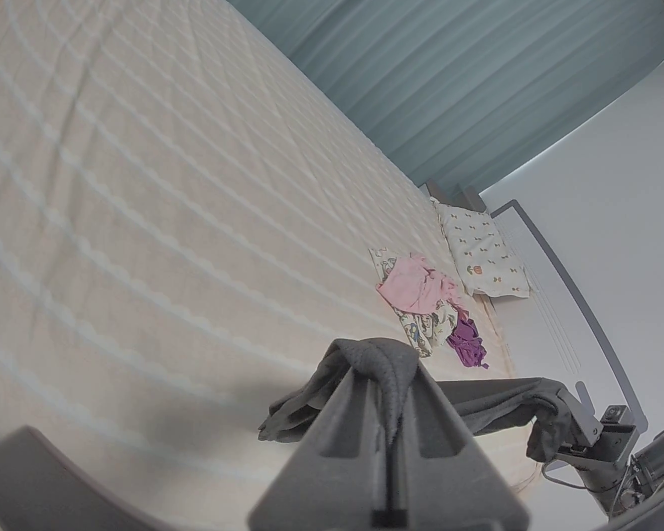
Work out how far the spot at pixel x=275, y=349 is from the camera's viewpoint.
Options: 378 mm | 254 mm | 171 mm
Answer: 378 mm
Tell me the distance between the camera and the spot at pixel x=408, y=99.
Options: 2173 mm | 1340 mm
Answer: 1340 mm
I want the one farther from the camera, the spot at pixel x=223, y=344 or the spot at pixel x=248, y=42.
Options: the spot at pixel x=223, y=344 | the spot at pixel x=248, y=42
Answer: the spot at pixel x=248, y=42
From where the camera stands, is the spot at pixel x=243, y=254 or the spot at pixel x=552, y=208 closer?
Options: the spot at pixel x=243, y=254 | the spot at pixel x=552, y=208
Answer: the spot at pixel x=243, y=254
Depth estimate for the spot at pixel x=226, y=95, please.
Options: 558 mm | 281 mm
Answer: 558 mm
